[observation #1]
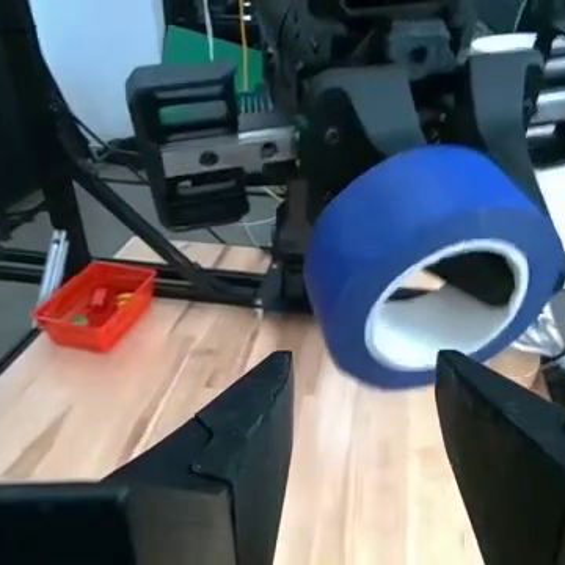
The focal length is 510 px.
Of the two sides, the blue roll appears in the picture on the right.
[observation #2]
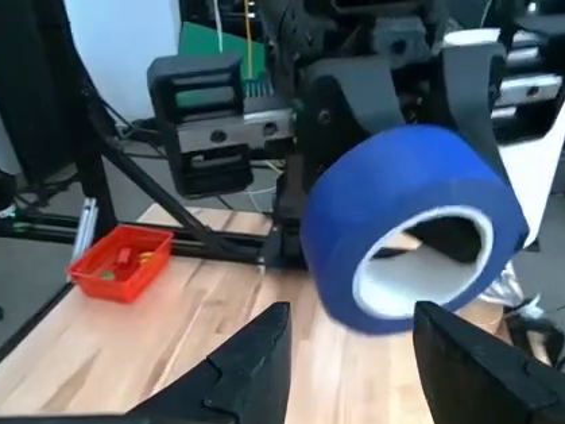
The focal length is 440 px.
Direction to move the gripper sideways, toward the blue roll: right.
